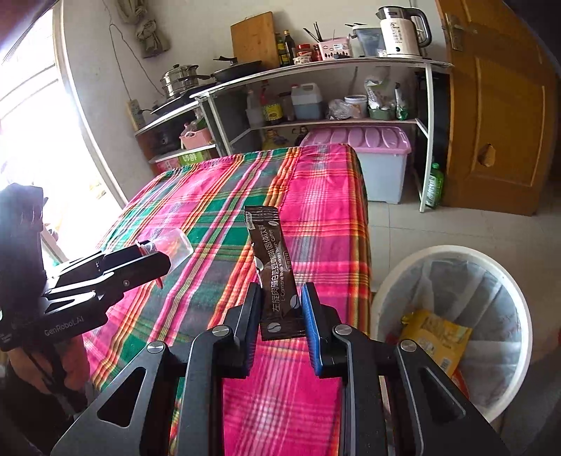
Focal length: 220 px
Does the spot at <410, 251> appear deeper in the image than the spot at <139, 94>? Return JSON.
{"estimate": false}

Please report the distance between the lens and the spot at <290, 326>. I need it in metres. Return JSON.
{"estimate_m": 0.109}

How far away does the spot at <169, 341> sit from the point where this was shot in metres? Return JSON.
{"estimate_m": 0.187}

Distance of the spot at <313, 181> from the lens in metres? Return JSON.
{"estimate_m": 0.340}

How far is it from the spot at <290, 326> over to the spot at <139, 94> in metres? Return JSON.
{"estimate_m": 1.741}

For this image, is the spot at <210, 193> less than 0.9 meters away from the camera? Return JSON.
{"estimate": true}

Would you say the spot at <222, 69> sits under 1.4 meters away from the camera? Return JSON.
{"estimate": true}

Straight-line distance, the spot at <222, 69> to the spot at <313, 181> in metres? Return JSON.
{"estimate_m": 0.951}

